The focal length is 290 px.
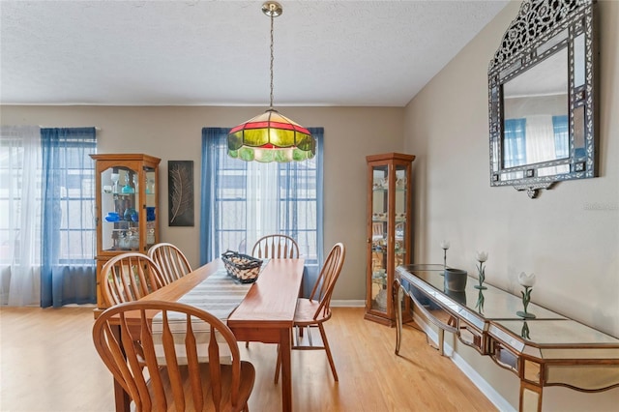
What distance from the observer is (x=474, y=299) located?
5.38 ft

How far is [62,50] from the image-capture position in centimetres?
240

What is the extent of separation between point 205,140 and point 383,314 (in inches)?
116

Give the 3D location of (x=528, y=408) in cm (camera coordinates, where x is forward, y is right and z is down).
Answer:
(110, 83, 76)

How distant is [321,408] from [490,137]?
205 centimetres

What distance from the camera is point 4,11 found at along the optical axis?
1.91 metres

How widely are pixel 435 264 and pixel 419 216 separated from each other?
2.48 ft

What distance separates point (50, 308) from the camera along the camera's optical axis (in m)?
3.59

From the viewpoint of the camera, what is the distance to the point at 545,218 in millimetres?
1530

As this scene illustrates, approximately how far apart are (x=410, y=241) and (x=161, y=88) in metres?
3.23

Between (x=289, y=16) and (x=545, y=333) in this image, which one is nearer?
(x=545, y=333)

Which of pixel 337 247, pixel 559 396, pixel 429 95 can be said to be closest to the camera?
pixel 559 396

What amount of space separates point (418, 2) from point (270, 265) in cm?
221

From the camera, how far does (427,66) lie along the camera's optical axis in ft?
8.68

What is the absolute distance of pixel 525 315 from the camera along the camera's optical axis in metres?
1.34

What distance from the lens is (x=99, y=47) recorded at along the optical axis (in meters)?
2.36

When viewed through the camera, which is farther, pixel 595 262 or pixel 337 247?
pixel 337 247

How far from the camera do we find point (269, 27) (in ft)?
6.79

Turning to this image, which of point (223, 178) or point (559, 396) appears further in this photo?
point (223, 178)

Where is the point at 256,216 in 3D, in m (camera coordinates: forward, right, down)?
(3.70, -0.67, 0.13)

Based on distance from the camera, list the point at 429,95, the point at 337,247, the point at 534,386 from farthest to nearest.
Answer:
the point at 429,95, the point at 337,247, the point at 534,386

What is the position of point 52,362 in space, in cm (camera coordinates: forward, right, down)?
(239, -210, 128)

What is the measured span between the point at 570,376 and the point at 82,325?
3971 mm
